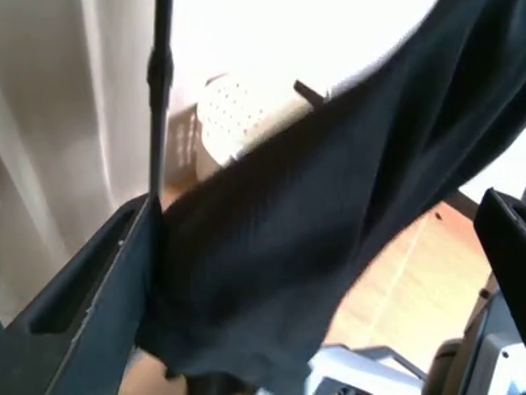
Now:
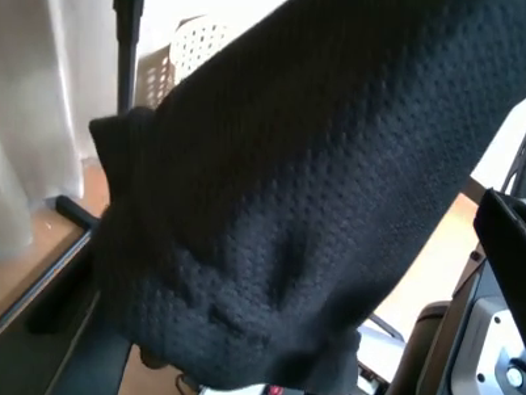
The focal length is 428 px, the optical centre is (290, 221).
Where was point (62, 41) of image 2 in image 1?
[102, 108]
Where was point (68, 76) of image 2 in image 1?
[107, 137]
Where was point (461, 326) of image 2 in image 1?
[470, 360]
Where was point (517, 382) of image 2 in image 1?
out of view
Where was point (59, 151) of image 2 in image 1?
[97, 204]
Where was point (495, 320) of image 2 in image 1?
[503, 355]
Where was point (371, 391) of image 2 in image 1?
out of view
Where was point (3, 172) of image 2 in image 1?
[47, 225]
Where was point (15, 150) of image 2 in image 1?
[57, 204]
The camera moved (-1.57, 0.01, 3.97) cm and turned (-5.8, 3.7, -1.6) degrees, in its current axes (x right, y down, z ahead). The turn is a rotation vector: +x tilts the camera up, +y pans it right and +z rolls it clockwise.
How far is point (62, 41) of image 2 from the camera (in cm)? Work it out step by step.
In image 1: (102, 108)
Lens distortion: small
Without the rotation = (102, 108) rotated by (5.8, -3.7, 1.6) degrees = (65, 50)
Parallax in y = 50 - 41 = 9 px, too small to triangulate
Estimated depth: about 70.2 cm
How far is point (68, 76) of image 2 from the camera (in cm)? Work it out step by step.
In image 1: (107, 137)
Lens distortion: small
Without the rotation = (107, 137) rotated by (5.8, -3.7, 1.6) degrees = (71, 82)
Parallax in y = 82 - 76 = 6 px, too small to triangulate
Estimated depth: about 79.3 cm
